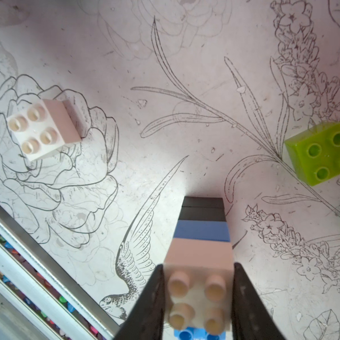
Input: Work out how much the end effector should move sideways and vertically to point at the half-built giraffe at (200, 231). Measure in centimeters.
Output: 0.1 cm to the right, 0.6 cm up
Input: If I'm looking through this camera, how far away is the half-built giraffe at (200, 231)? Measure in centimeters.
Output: 11.2 cm
